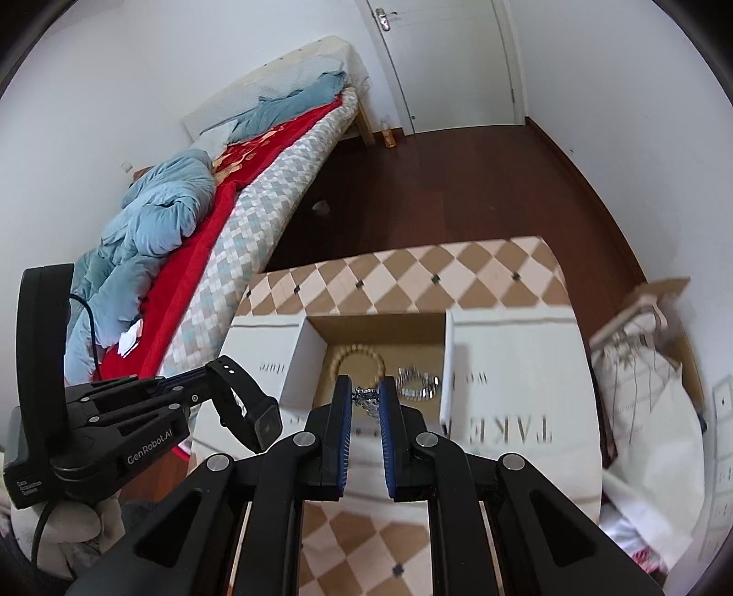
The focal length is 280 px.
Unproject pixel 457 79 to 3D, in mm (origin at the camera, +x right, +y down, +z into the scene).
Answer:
(624, -1561, 1341)

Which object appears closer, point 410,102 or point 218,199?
point 218,199

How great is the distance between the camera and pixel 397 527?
23.2cm

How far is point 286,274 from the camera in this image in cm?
52.2

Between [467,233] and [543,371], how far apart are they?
87.9cm

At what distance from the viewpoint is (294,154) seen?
912 mm

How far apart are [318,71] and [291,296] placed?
1782mm

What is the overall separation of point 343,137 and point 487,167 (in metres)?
1.175

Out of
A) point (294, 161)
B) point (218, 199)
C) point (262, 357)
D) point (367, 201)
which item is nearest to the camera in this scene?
point (262, 357)

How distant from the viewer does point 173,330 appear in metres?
0.499

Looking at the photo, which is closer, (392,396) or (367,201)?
(392,396)

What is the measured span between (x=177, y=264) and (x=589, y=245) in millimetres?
1414

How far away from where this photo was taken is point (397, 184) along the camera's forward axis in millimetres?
1410

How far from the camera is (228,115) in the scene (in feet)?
5.375

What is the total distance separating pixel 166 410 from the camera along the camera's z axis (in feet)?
0.377

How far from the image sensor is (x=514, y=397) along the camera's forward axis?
0.272 metres

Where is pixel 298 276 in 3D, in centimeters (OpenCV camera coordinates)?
(-12.1, -6.3, 50.3)
